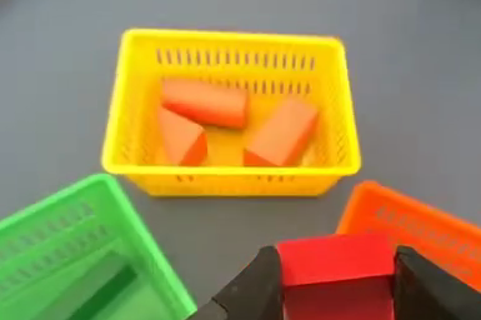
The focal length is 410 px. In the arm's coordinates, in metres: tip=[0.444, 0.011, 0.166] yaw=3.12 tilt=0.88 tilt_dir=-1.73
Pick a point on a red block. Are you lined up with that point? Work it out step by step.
Red block: at (332, 264)
Where the gripper would land if lowered straight down: (337, 273)
Error right in the image ~ -0.002 m
Error up in the image ~ 0.001 m
Image right, in the arm's axes = (cos(yaw), sin(yaw)) = (cos(3.12), sin(3.12)) = (-1.000, 0.022)
Image up, in the arm's axes = (-sin(yaw), cos(yaw)) = (-0.022, -1.000)
Move = error right * image right + error up * image up = -0.002 * (-1.000, 0.022) + 0.001 * (-0.022, -1.000) = (0.002, -0.001) m
New position = tip + move = (0.444, 0.011) + (0.002, -0.001) = (0.446, 0.010) m
Distance to move = sqrt(0.002**2 + (-0.001)**2) = 0.002 m
Lined up (within 0.02 m)? 0.002 < 0.02, so yes
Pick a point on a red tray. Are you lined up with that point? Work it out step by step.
Red tray: at (447, 251)
Where the gripper would land if lowered straight down: (337, 273)
Error right in the image ~ 0.109 m
Error up in the image ~ 0.066 m
Image right, in the arm's axes = (cos(yaw), sin(yaw)) = (cos(3.12), sin(3.12)) = (-1.000, 0.022)
Image up, in the arm's axes = (-sin(yaw), cos(yaw)) = (-0.022, -1.000)
Move = error right * image right + error up * image up = 0.109 * (-1.000, 0.022) + 0.066 * (-0.022, -1.000) = (-0.110, -0.064) m
New position = tip + move = (0.444, 0.011) + (-0.110, -0.064) = (0.334, -0.053) m
Distance to move = sqrt((-0.110)**2 + (-0.064)**2) = 0.127 m
Lined up (within 0.02 m)? 0.127 >= 0.02, so no
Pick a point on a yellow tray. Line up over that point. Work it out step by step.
Yellow tray: at (229, 171)
Where the gripper would land if lowered straight down: (337, 273)
Error right in the image ~ -0.037 m
Error up in the image ~ 0.104 m
Image right, in the arm's axes = (cos(yaw), sin(yaw)) = (cos(3.12), sin(3.12)) = (-1.000, 0.022)
Image up, in the arm's axes = (-sin(yaw), cos(yaw)) = (-0.022, -1.000)
Move = error right * image right + error up * image up = -0.037 * (-1.000, 0.022) + 0.104 * (-0.022, -1.000) = (0.035, -0.105) m
New position = tip + move = (0.444, 0.011) + (0.035, -0.105) = (0.479, -0.094) m
Distance to move = sqrt(0.035**2 + (-0.105)**2) = 0.111 m
Lined up already (within 0.02 m)? 0.111 >= 0.02, so no
